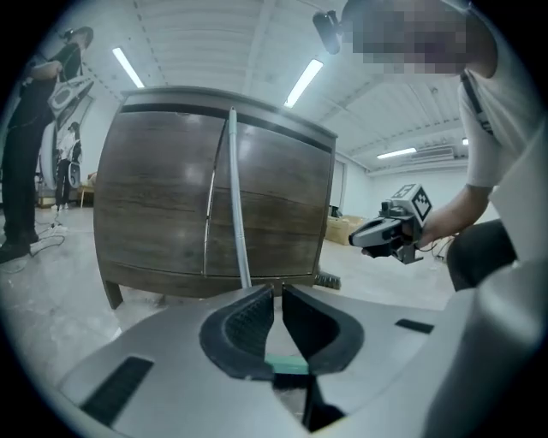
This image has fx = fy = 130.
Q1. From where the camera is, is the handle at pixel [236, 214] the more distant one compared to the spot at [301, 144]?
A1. nope

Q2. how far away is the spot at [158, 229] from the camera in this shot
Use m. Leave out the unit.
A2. 0.278

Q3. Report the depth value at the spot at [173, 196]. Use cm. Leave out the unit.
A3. 28.4

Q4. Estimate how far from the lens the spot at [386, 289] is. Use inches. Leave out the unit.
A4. 29.4

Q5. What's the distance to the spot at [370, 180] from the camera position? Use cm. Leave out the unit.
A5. 455.1

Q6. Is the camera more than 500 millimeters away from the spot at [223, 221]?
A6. nope

